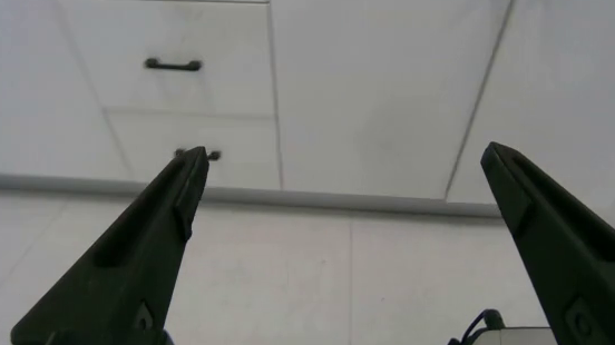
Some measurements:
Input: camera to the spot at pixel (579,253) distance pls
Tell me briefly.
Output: Depth: 8.2 centimetres.
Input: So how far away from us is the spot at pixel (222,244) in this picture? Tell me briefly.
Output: 90.6 centimetres or so.
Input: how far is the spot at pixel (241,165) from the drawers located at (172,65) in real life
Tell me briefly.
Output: Around 26.6 centimetres, point to point.
